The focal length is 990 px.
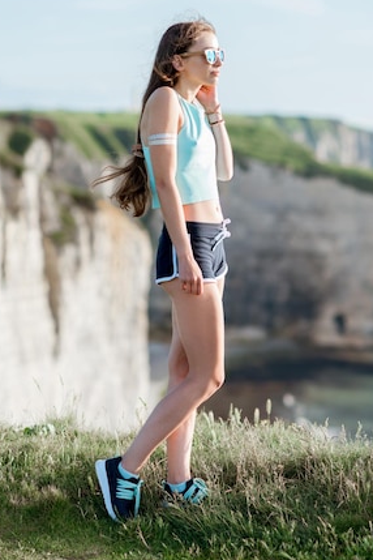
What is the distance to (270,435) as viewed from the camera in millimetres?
6829

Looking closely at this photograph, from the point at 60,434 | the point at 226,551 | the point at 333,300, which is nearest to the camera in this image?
the point at 226,551

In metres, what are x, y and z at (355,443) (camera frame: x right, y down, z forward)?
(1.07, 1.04, 6.31)

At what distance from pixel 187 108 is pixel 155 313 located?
56029 millimetres

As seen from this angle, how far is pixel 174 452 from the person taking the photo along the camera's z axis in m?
5.79

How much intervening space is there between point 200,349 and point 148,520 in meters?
1.02

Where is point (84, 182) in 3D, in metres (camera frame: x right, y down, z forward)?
(-5.81, -5.55, 55.88)

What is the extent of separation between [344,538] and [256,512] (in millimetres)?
631

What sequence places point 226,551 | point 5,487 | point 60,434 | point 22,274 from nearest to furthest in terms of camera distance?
point 226,551 < point 5,487 < point 60,434 < point 22,274

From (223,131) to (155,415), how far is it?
1.78 metres

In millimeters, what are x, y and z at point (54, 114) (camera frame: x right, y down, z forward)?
(-9903, -12390, 73516)

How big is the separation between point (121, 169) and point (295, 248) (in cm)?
5410

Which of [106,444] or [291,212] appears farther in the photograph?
[291,212]

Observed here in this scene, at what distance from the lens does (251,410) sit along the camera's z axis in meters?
47.7

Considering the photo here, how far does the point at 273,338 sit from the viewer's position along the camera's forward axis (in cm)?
5917

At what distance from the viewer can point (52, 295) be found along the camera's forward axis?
35.5 m

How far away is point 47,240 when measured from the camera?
35.4 metres

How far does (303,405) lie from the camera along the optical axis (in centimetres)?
4878

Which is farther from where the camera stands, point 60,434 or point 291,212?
point 291,212

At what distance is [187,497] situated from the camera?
570 centimetres

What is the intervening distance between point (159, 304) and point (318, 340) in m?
10.2

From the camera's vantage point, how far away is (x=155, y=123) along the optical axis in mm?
5294

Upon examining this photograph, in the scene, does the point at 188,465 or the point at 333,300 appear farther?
the point at 333,300
